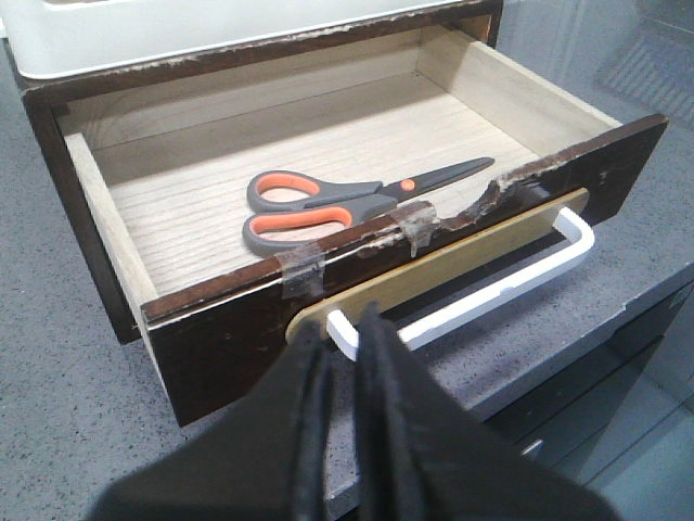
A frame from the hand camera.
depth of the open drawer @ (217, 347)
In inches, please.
8.7 inches

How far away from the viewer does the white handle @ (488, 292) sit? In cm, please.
25.8 centimetres

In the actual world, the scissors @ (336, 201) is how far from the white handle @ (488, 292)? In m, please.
0.127 metres

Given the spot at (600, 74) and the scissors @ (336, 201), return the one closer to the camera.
The scissors @ (336, 201)

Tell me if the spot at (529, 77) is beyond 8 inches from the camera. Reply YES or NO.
YES

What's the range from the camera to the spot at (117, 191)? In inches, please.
14.0 inches

